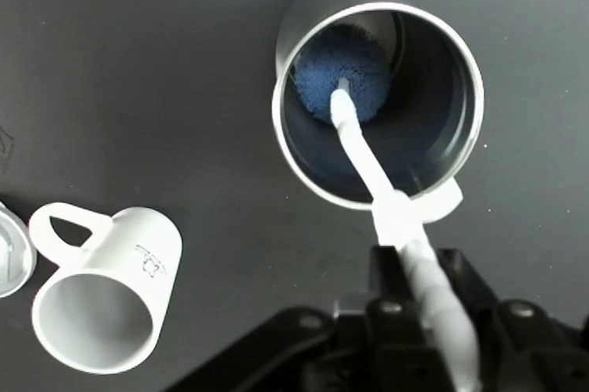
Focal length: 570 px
Can I get the width of the white mug at x=152, y=251 (inches)? Answer in a sentence.
Answer: The breadth of the white mug at x=152, y=251 is about 3.4 inches.
Next: overall length of the white mug at x=152, y=251. Measure in inches. Answer in a sentence.
Answer: Taking its longest dimension, the white mug at x=152, y=251 measures about 4.9 inches.
